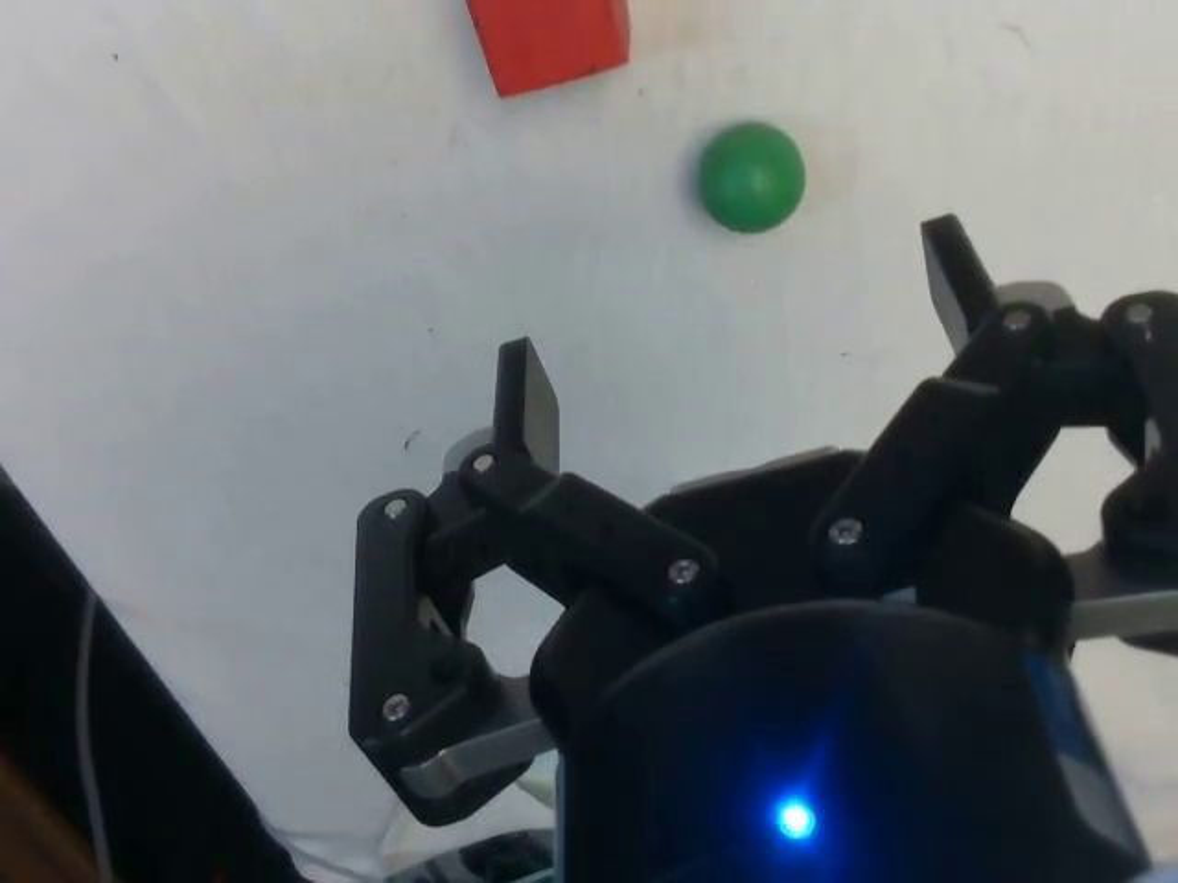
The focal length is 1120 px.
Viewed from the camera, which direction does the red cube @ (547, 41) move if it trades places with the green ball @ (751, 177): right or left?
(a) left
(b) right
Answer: b
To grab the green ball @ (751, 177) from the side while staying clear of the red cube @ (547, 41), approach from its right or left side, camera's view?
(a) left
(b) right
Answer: b
